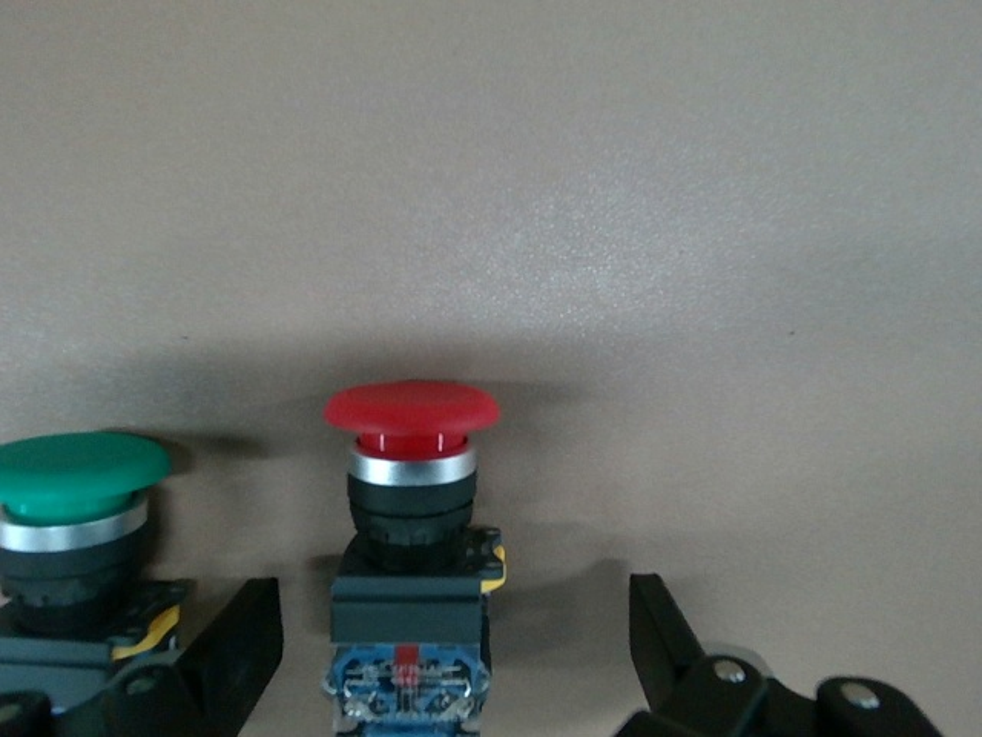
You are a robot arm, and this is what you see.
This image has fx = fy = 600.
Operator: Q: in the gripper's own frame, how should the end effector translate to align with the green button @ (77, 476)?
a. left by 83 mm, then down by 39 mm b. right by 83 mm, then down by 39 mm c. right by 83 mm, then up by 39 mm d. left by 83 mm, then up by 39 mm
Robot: d.
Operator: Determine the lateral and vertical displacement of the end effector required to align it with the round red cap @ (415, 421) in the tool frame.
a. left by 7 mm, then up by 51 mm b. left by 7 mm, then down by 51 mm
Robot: a.
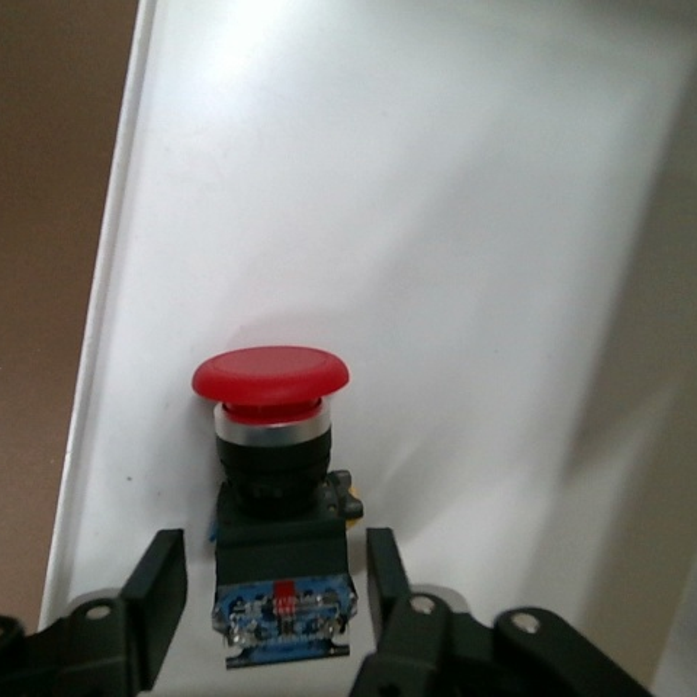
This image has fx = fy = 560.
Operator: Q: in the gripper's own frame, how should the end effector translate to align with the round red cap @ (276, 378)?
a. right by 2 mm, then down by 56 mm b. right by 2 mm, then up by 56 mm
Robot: b.
